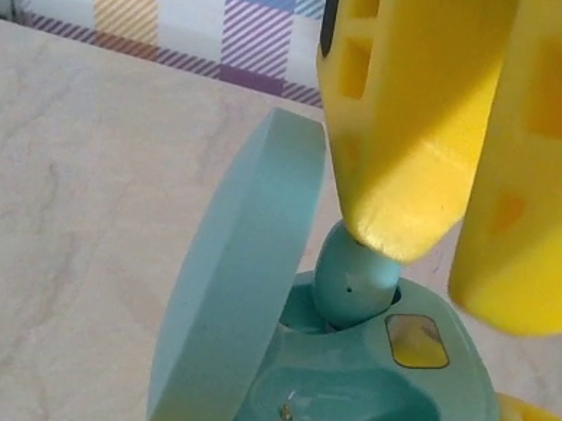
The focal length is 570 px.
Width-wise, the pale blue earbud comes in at 14mm.
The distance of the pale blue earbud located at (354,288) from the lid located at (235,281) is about 33mm.
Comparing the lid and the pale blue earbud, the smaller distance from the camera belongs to the lid.
